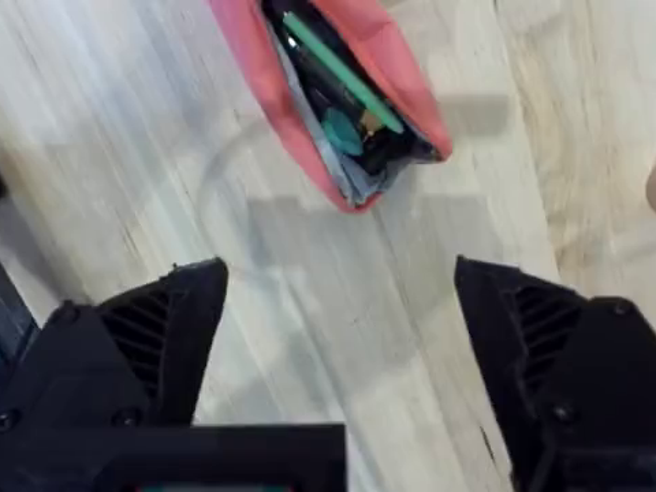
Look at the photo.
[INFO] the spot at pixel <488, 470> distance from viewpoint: 503 mm.
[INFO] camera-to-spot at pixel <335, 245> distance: 424 mm.
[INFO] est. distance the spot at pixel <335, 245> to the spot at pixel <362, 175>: 83 mm.
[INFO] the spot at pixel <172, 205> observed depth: 414 mm.
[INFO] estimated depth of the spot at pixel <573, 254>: 426 mm.
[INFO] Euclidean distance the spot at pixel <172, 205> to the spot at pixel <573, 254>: 341 mm.
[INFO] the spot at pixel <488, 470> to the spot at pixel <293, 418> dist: 205 mm.
